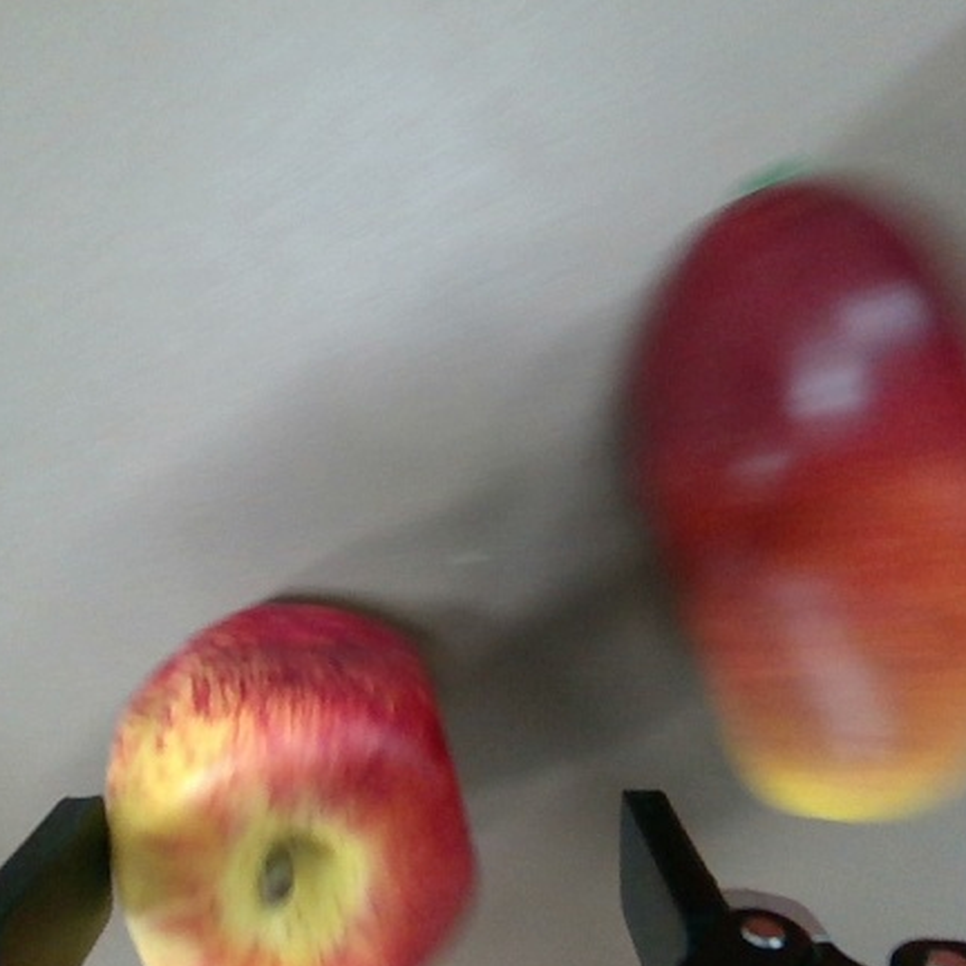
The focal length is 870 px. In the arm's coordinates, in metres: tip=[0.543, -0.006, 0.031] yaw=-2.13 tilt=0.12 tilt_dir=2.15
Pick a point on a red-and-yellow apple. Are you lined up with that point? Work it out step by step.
Red-and-yellow apple: pixel (289, 835)
Where the gripper would land: (370, 813)
Error right in the picture: about -0.012 m
Error up in the picture: about 0.004 m
Picture right, in the arm's axes = (cos(yaw), sin(yaw)) = (cos(-2.13), sin(-2.13)) = (-0.531, -0.848)
Picture up, in the arm's axes = (-sin(yaw), cos(yaw)) = (0.848, -0.531)
Move = error right * picture right + error up * picture up = -0.012 * (-0.531, -0.848) + 0.004 * (0.848, -0.531) = (0.010, 0.008) m
New position = tip + move = (0.543, -0.006) + (0.010, 0.008) = (0.553, 0.002) m
Length of the move = sqrt(0.010^2 + 0.008^2) = 0.013 m
Lined up (within 0.02 m)? 0.013 < 0.02, so yes
